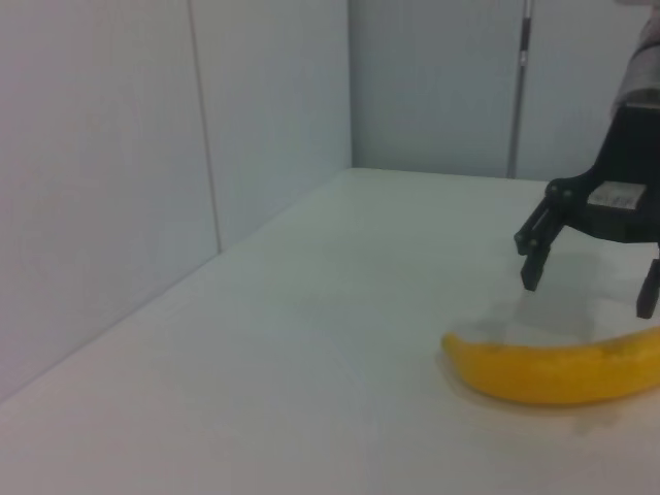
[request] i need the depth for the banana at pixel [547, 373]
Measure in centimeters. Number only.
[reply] 40.0
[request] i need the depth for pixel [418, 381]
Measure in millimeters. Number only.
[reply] 444
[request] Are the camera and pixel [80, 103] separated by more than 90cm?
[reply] Nope
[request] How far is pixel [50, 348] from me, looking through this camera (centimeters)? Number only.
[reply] 48.1
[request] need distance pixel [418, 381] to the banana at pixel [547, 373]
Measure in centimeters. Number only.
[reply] 8.7
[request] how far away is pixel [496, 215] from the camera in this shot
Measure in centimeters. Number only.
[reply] 72.7
